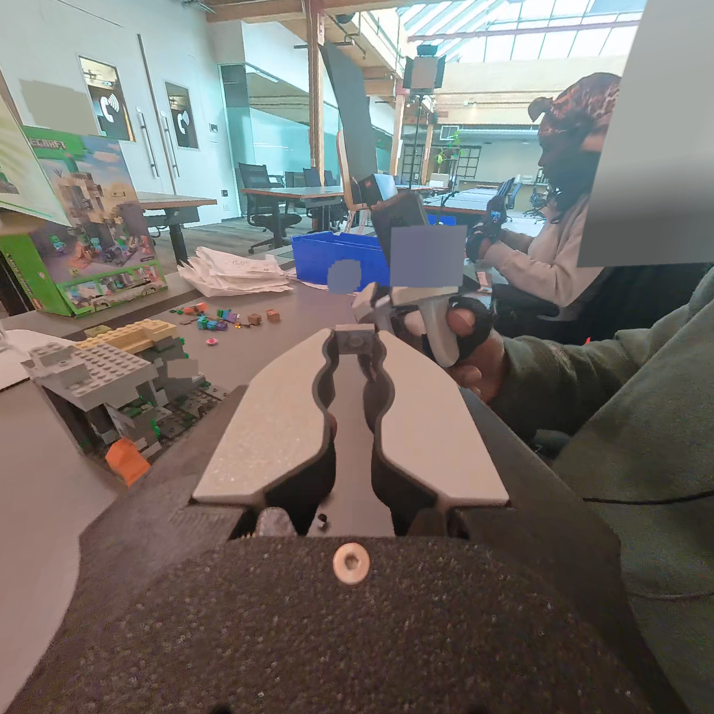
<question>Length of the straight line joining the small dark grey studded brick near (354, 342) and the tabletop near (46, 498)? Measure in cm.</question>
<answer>Approx. 29.1 cm.</answer>
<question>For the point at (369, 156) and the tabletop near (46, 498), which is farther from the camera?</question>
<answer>The point at (369, 156).</answer>
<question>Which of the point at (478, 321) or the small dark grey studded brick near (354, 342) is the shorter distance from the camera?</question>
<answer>The small dark grey studded brick near (354, 342).</answer>
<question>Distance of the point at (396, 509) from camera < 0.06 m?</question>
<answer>No.</answer>
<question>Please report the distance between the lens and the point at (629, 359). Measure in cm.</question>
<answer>Approx. 29.3 cm.</answer>
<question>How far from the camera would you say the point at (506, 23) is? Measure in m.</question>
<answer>Approx. 4.530 m.</answer>
